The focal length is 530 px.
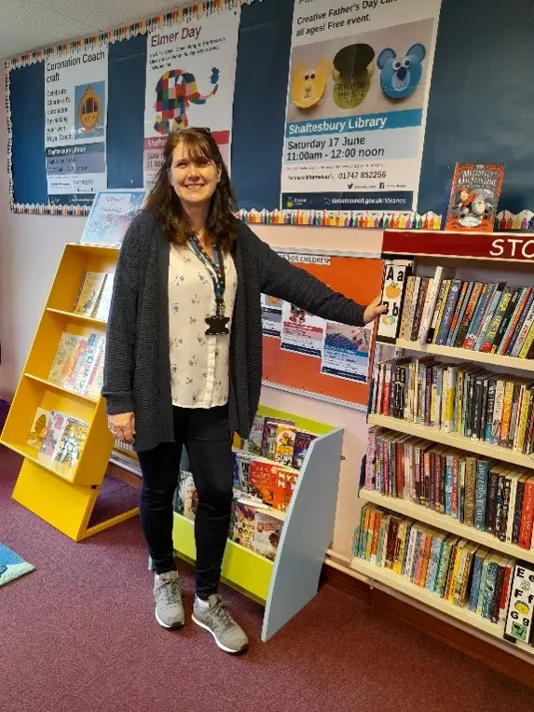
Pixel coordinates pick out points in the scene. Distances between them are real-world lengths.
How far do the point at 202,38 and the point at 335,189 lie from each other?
904 millimetres

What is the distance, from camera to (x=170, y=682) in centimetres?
159

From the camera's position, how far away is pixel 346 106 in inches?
70.9

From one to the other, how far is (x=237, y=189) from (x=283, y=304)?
0.50 meters

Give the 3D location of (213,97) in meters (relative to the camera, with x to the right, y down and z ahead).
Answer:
(-0.22, -1.04, 2.16)

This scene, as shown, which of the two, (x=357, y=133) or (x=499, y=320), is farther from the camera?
(x=357, y=133)

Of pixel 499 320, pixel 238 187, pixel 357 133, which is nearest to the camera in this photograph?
pixel 499 320

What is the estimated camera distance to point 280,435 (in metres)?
2.04

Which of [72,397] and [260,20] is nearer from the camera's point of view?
[260,20]

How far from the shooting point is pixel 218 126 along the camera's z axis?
216 centimetres

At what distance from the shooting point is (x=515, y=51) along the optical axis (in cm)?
147

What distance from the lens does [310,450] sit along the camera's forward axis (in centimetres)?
176

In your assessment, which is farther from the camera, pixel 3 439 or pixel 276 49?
pixel 3 439

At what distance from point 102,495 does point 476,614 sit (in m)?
1.82

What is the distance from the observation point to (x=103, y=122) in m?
2.61

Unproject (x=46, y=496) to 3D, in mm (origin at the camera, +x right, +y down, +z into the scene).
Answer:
(-1019, 649, 2461)

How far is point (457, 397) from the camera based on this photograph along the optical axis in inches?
60.9

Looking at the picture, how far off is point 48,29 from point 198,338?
6.56ft

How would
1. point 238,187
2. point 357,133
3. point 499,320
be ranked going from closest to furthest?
point 499,320 < point 357,133 < point 238,187

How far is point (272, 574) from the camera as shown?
175cm

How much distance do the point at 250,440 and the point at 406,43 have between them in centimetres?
148

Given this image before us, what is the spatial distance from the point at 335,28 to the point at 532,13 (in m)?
0.63

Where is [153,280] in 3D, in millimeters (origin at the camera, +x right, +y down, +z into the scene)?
(-319, -212, 1495)
